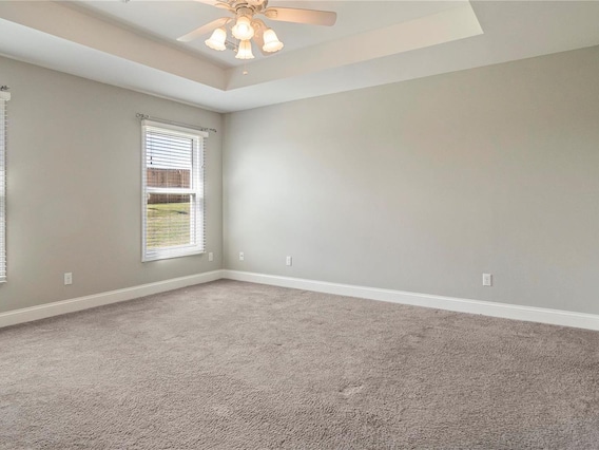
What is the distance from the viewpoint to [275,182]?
17.5ft

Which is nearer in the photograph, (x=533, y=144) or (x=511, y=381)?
(x=511, y=381)

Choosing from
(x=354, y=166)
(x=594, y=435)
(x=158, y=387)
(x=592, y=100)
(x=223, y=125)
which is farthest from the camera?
(x=223, y=125)

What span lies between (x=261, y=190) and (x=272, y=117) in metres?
1.02

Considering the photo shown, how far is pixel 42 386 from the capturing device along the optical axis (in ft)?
7.59

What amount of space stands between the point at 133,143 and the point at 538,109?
14.1ft

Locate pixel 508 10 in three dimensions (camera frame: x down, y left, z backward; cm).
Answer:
(-151, -147, -276)

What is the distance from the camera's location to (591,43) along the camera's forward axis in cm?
337

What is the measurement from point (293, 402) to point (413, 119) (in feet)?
10.8

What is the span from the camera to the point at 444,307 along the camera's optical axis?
4.15m

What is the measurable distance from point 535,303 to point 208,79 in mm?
4121

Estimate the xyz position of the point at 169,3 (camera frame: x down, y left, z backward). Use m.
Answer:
(-1.79, 1.06, -3.09)

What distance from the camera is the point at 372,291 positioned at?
15.0ft

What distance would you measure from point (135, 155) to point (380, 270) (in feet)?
10.6

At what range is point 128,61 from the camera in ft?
11.9

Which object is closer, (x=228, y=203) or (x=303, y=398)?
(x=303, y=398)

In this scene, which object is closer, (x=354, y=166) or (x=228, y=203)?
(x=354, y=166)

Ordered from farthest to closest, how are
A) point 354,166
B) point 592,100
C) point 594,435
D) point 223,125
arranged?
point 223,125, point 354,166, point 592,100, point 594,435

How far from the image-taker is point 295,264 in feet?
17.1

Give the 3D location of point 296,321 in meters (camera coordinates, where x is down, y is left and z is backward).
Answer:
(0.93, 0.03, -3.71)

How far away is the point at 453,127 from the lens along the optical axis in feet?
13.4

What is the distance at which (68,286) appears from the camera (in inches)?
155

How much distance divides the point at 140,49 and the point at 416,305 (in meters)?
3.87
